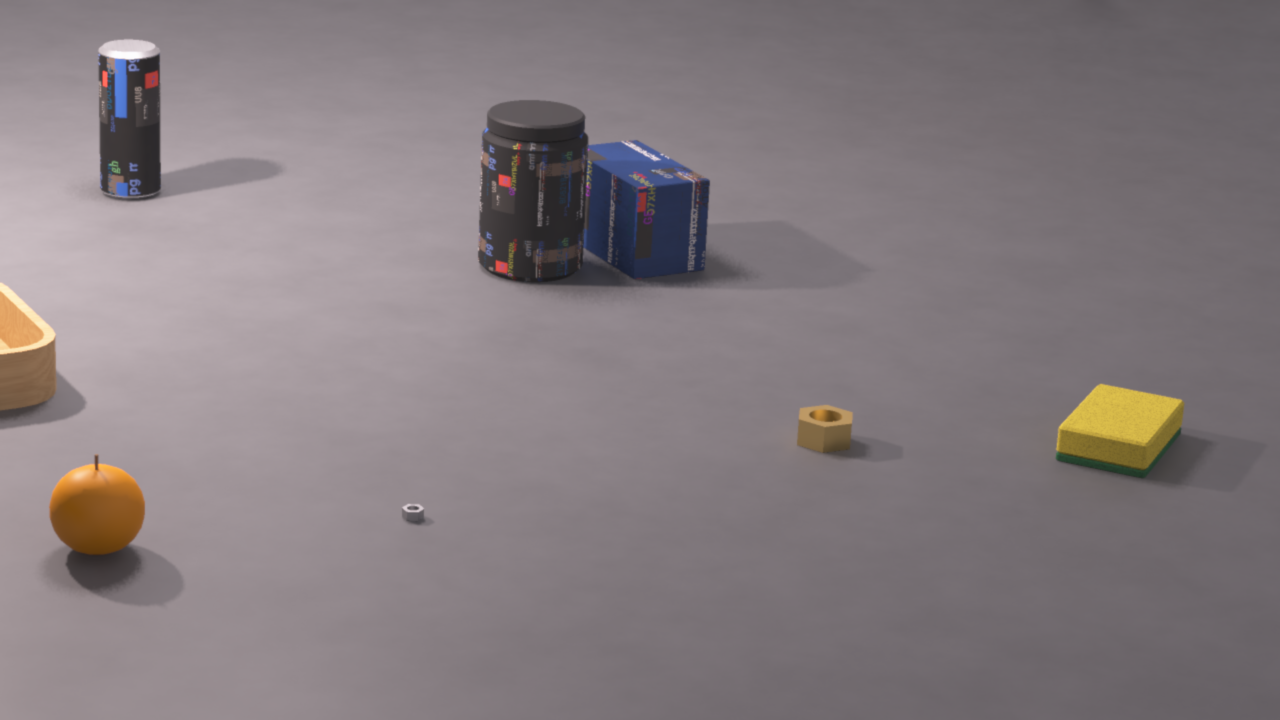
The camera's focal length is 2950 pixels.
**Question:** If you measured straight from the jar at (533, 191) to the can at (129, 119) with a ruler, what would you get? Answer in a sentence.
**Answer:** The straight-line distance between the jar at (533, 191) and the can at (129, 119) is 0.40 m.

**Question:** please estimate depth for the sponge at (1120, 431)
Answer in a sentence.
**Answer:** The distance between the lens and the sponge at (1120, 431) is 2.12 m.

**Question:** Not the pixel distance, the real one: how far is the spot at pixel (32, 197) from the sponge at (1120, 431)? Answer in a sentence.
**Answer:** The distance from the spot at pixel (32, 197) to the sponge at (1120, 431) is 1.02 m.

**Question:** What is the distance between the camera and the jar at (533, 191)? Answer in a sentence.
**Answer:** The range from the camera to the jar at (533, 191) is 2.41 m.

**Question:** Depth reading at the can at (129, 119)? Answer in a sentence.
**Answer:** The camera is separated from the can at (129, 119) by 2.57 m.

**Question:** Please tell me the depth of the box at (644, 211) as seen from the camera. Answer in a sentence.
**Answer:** Looking through the camera, the box at (644, 211) is about 2.45 m away.

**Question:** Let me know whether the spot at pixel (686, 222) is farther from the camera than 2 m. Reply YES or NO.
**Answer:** YES.

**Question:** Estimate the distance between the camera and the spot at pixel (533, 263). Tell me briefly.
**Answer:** The spot at pixel (533, 263) sits 2.44 m from the camera.

